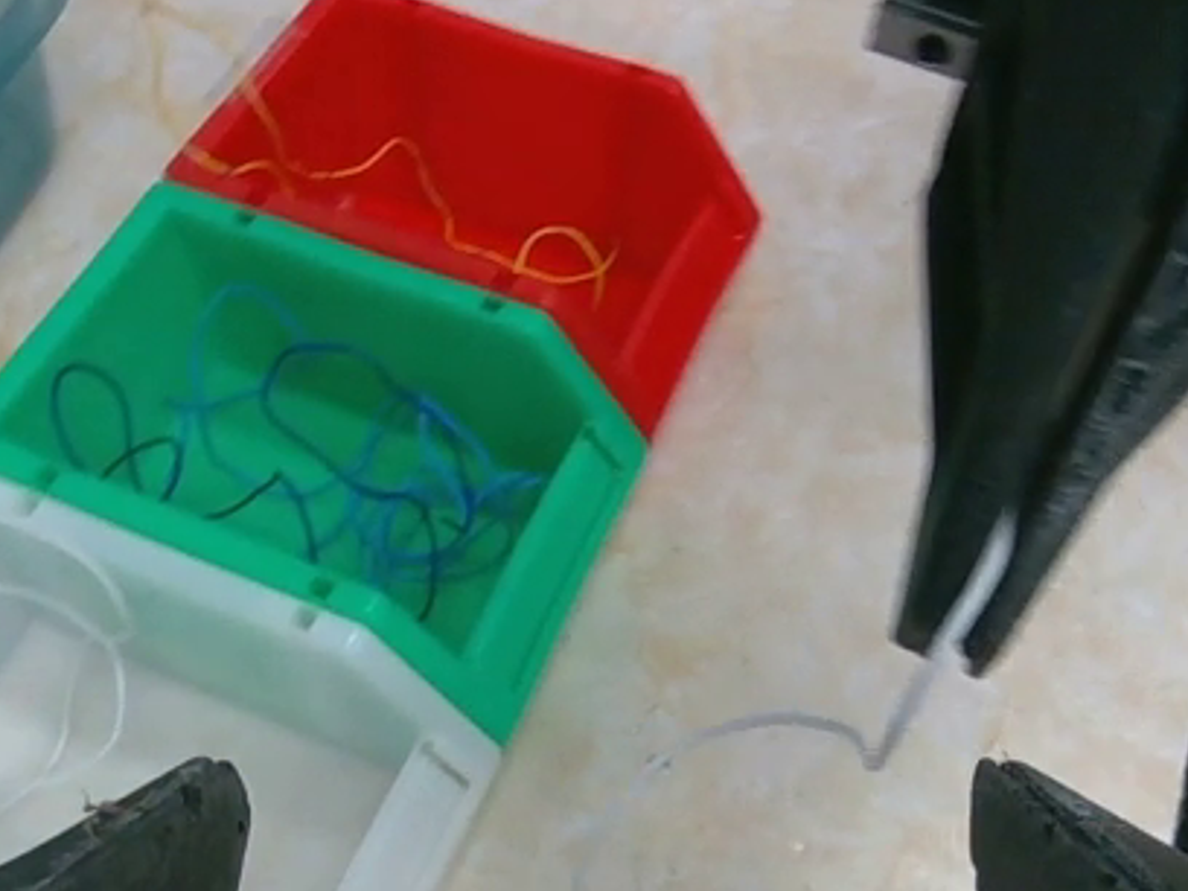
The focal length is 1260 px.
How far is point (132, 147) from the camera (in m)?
0.529
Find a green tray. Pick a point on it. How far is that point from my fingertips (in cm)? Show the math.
Where the fingertips would meet: pixel (602, 799), depth ~ 14.9 cm
Green tray: pixel (467, 345), depth ~ 40.2 cm
Ahead = object depth - fingertip depth = 40.2 - 14.9 = 25.3 cm
Right of the fingertips ~ -4.3 cm
Down from the fingertips ~ -11.2 cm
Total distance = sqrt(ahead**2 + right**2 + down**2) = sqrt(25.3**2 + (-4.3)**2 + (-11.2)**2) = 28.0 cm
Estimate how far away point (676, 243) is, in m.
0.489
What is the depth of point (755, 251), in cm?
51.6
